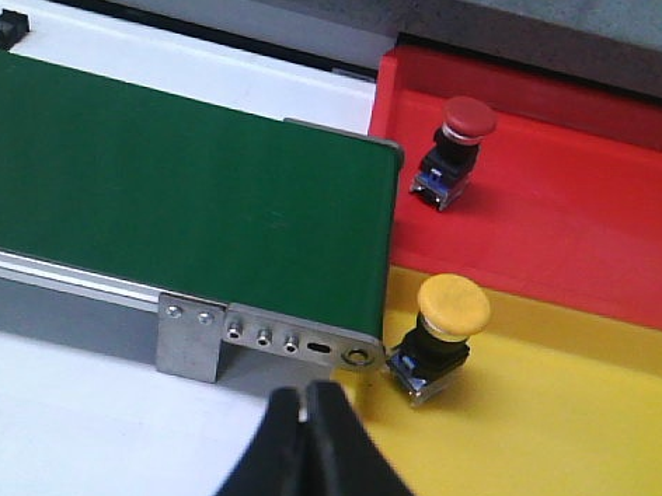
For the red tray at (602, 219) versus the yellow tray at (588, 479), closer to the camera is the yellow tray.
The z-distance from the camera to the red button at (455, 147) is 46.8 cm.
Edge to edge, the red button at (455, 147) spans 3.4 cm.
Along its longest axis, the red button at (455, 147) measures 8.0 cm.
The segment joining the red tray at (602, 219) and the red button at (455, 147) has a length of 14.6 cm.
